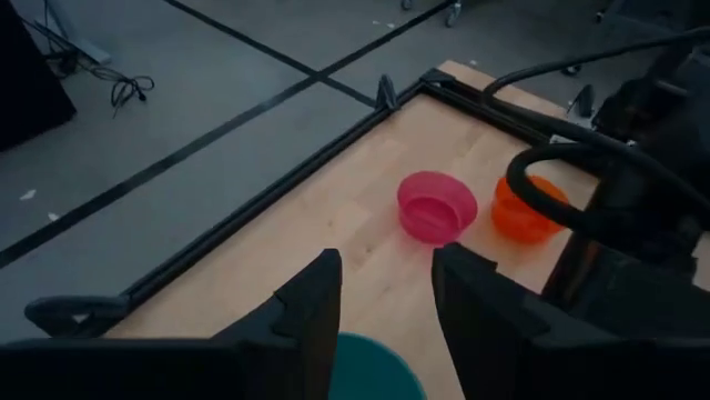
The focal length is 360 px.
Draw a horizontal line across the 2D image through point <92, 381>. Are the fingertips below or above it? above
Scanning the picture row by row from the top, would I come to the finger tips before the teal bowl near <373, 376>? yes
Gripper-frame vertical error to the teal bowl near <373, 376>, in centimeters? down 19 cm
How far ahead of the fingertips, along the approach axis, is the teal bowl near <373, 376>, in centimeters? roughly 14 cm
